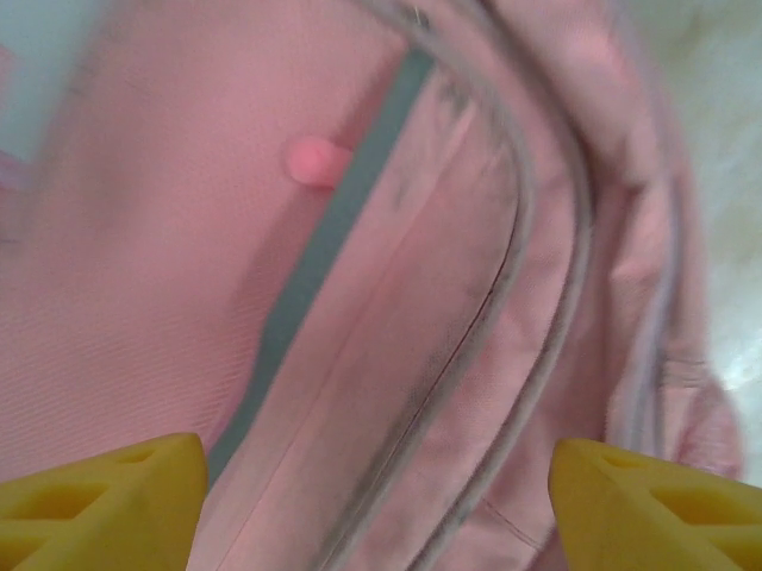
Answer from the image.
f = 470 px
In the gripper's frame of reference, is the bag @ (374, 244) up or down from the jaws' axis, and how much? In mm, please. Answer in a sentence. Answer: It's 21 mm up in the gripper's frame.
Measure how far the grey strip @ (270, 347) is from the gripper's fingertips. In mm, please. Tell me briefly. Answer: About 68 mm from the grey strip @ (270, 347).
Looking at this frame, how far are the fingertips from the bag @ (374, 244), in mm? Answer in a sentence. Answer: The bag is 70 mm away.
